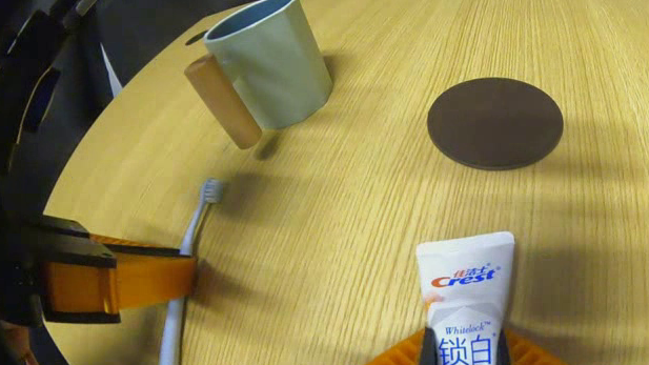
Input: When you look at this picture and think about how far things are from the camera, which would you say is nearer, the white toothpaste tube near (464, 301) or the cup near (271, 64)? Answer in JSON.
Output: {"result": "white toothpaste tube"}
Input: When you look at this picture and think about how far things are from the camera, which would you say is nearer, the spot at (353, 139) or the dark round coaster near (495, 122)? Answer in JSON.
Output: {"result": "dark round coaster near (495, 122)"}
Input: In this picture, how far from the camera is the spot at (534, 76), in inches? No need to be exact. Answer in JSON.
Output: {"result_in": 8}
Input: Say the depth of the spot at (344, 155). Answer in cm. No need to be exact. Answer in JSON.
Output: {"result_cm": 21}
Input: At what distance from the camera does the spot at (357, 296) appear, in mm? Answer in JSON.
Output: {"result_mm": 155}
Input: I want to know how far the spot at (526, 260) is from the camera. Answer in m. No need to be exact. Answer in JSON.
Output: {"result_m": 0.13}
